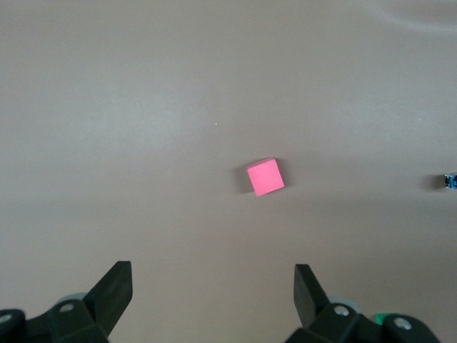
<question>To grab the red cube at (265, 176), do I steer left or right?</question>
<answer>right</answer>
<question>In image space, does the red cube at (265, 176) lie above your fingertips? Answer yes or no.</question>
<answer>Yes</answer>
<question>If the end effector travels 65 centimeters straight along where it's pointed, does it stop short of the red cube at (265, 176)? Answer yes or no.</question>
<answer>No</answer>
